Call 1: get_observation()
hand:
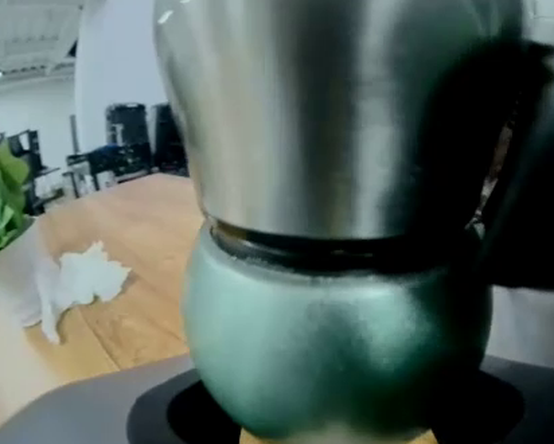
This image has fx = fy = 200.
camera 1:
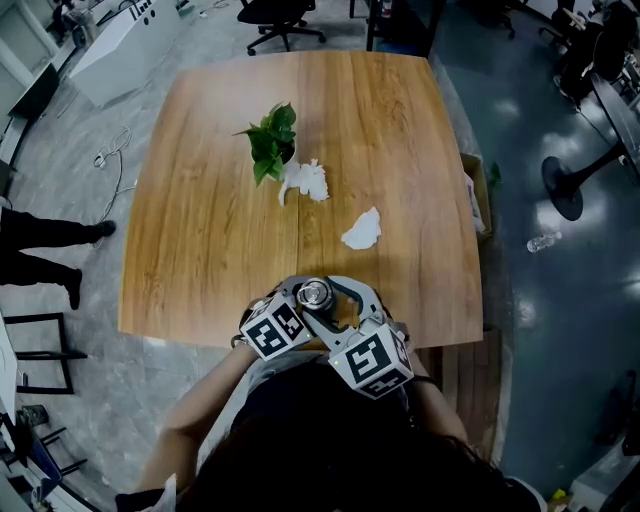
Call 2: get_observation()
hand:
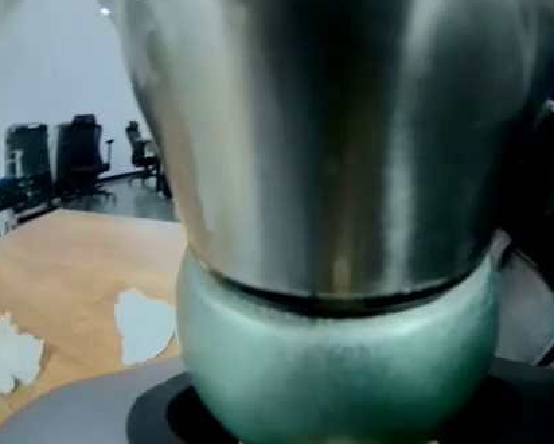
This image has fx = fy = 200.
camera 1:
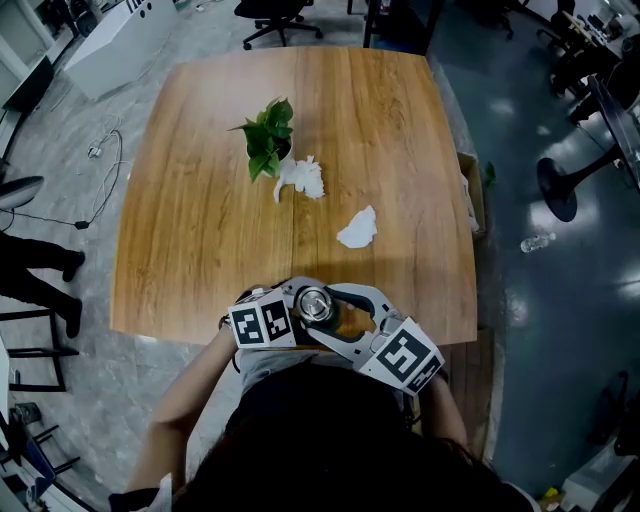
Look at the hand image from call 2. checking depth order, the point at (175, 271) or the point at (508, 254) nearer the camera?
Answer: the point at (508, 254)
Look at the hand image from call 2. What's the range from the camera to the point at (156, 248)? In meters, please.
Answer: roughly 0.386 m
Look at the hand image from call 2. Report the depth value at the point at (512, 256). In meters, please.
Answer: roughly 0.063 m
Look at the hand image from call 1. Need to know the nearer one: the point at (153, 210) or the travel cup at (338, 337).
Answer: the travel cup at (338, 337)
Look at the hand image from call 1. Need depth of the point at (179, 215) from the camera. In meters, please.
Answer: roughly 0.425 m
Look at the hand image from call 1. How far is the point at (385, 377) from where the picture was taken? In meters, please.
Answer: roughly 0.049 m
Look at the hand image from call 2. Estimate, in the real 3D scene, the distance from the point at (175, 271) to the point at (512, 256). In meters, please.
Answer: roughly 0.394 m
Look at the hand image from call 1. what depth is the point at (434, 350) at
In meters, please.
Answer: roughly 0.049 m
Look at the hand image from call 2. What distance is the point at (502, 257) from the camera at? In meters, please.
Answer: roughly 0.070 m
